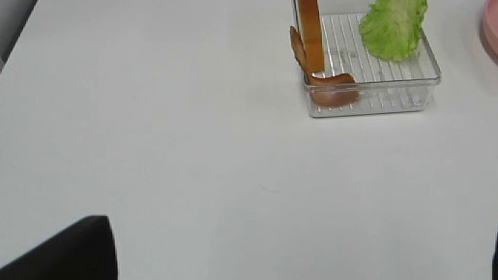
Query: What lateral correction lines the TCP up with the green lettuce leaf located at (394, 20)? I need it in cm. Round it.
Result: Right by 11 centimeters.
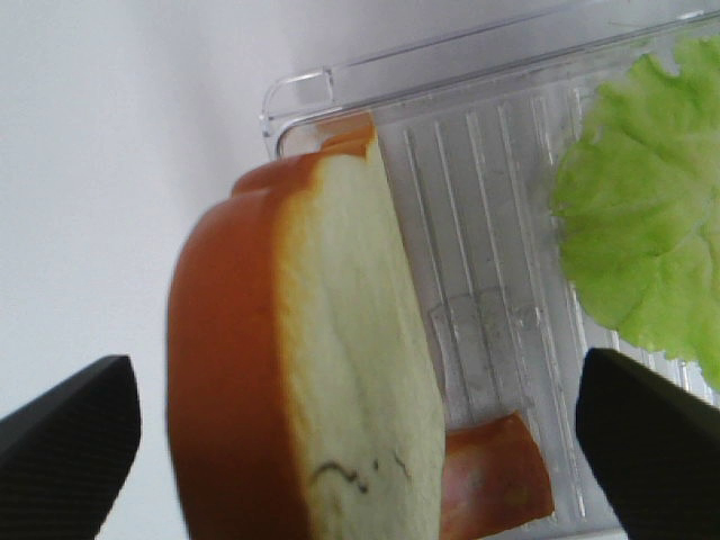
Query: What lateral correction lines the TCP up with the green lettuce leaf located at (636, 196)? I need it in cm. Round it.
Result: Right by 9 centimeters.
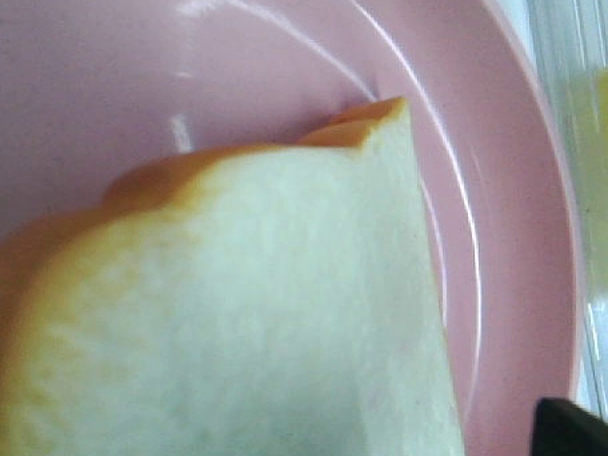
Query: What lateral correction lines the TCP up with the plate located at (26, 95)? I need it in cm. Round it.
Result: Left by 5 centimeters.
